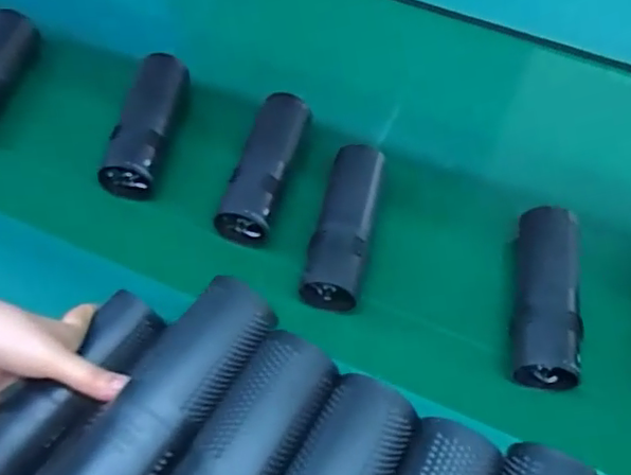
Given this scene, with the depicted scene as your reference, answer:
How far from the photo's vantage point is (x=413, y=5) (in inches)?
30.92

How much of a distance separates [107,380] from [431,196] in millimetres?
367

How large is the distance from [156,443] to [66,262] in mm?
344

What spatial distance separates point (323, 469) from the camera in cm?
34.1

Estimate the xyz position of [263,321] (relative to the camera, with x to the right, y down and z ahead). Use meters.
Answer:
(-0.034, 0.054, 0.392)

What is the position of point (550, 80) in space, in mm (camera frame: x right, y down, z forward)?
(299, -201, 780)

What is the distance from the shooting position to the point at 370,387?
14.42 inches

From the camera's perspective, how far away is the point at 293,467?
1.140ft

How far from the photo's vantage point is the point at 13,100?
66.4cm

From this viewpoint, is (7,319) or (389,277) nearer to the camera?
(7,319)

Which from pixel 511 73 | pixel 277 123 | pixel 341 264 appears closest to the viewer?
pixel 341 264

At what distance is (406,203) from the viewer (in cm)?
61.7

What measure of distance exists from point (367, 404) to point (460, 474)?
0.063 metres

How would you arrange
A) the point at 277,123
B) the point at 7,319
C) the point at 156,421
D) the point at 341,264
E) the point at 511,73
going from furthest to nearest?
the point at 511,73
the point at 277,123
the point at 341,264
the point at 7,319
the point at 156,421

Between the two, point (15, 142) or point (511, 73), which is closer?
point (15, 142)

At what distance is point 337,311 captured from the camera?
56.2cm

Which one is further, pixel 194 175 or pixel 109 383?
pixel 194 175

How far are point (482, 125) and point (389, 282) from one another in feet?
1.031

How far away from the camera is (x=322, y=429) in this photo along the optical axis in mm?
359

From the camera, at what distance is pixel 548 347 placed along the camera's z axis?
49.4 centimetres

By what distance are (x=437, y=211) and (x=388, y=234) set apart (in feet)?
0.217

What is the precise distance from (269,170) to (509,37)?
0.397 metres

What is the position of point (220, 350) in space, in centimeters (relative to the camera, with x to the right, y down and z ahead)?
(-5.9, 7.0, 37.9)
